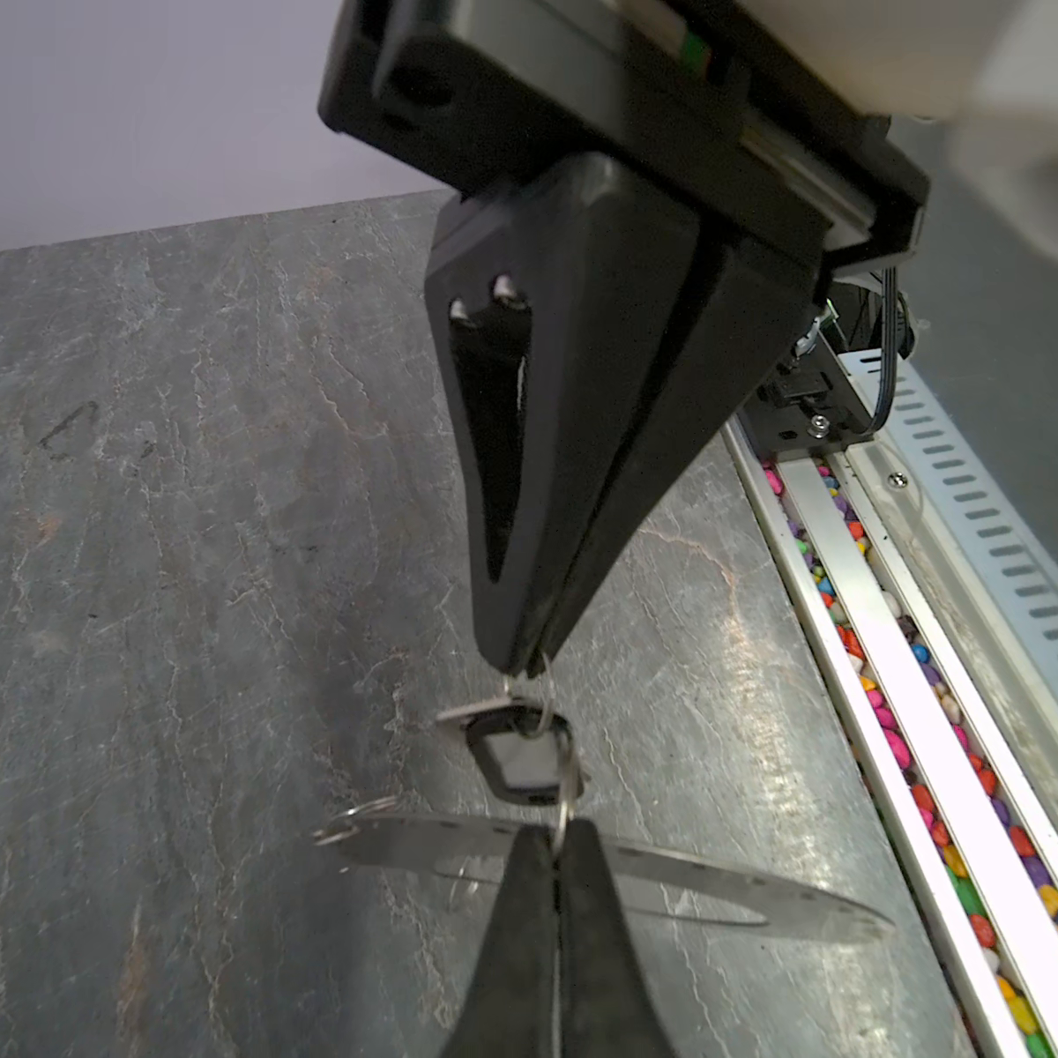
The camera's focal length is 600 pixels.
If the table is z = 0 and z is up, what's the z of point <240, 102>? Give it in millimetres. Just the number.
63
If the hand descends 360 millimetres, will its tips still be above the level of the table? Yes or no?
No
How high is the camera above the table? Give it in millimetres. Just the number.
267
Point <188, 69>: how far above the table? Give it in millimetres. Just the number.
87
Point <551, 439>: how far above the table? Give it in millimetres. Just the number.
199
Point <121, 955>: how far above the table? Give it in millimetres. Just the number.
0
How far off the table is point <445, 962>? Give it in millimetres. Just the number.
0
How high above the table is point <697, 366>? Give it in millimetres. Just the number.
202
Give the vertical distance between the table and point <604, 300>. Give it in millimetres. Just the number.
215
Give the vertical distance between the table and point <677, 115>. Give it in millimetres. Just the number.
231
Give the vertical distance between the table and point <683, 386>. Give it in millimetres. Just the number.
200
